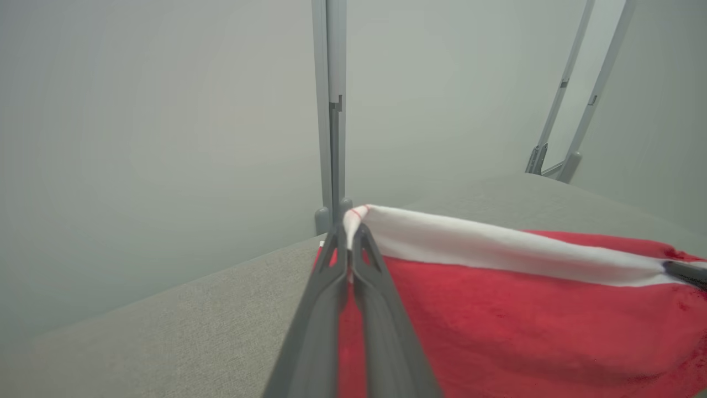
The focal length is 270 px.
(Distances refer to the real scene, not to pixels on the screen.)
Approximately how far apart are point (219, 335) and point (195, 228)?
0.352 m

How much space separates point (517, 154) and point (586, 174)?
0.872ft

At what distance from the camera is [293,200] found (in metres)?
0.638

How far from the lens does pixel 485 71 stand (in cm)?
78.5

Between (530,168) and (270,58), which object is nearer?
(270,58)

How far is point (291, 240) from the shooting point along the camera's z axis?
68.3 cm

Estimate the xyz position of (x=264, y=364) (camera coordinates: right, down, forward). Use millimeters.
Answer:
(-75, 127, 224)

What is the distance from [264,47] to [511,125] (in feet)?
2.958

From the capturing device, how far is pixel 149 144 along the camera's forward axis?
43.2 centimetres

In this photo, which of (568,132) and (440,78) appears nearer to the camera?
(440,78)

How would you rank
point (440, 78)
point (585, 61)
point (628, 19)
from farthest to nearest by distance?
point (585, 61) → point (628, 19) → point (440, 78)

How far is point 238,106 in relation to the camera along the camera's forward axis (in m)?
0.481

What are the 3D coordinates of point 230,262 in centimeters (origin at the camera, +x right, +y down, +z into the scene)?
(-27.8, 11.6, 60.9)

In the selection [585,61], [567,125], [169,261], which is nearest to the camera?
[169,261]

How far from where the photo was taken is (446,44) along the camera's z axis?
66.9 cm

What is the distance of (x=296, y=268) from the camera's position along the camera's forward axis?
331 mm

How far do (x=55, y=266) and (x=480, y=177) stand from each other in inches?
45.82

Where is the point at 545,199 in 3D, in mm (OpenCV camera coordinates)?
(346, -21, 484)

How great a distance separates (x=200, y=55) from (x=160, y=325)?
1.293ft

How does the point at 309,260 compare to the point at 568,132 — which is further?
the point at 568,132

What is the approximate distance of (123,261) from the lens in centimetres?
48.6

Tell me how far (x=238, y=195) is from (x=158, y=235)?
0.526 feet

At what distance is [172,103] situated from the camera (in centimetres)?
42.5
